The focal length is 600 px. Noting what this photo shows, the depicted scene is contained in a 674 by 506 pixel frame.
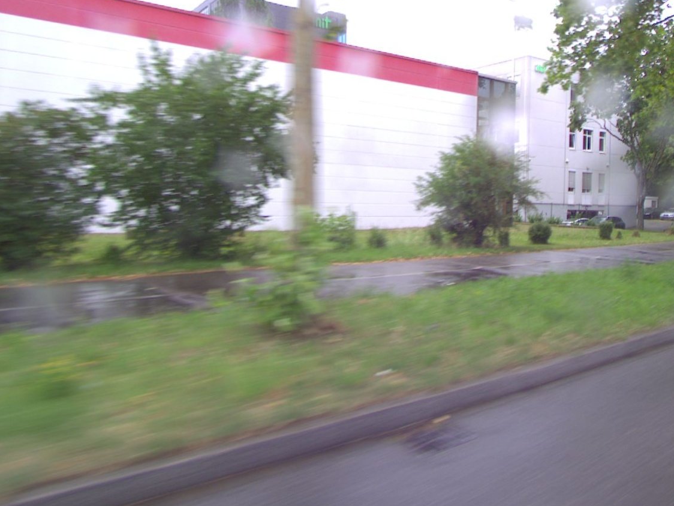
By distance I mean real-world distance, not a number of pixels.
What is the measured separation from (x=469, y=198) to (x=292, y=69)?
12609 millimetres

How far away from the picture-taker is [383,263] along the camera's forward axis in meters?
14.1

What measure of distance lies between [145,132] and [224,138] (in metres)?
2.04

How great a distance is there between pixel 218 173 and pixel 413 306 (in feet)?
17.3

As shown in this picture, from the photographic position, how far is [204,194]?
41.8 ft

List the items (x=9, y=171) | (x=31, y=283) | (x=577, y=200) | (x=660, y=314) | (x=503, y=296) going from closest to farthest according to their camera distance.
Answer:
(x=660, y=314) → (x=503, y=296) → (x=31, y=283) → (x=9, y=171) → (x=577, y=200)

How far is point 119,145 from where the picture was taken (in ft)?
39.1

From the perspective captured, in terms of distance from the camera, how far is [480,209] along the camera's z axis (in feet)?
58.1

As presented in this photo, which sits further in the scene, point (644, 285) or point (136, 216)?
point (136, 216)

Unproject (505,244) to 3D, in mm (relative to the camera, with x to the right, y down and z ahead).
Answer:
(5804, -269, 19952)

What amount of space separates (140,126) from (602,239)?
1865cm

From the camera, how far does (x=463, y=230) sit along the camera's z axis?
1903 centimetres

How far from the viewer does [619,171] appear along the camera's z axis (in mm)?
56231

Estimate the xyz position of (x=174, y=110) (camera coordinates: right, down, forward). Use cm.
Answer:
(-322, -275, 1221)

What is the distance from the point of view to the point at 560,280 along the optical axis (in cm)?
1091

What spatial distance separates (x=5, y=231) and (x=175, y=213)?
3.04 meters

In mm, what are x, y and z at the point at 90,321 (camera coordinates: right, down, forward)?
(-2798, 740, 7283)

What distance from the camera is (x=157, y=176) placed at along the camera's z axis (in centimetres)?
1216

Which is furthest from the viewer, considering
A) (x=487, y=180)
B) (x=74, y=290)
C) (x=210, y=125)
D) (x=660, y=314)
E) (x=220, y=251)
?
(x=487, y=180)

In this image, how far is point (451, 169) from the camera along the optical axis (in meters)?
18.5

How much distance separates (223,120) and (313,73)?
7.43 m

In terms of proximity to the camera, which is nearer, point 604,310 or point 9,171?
point 604,310

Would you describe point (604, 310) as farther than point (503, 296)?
No
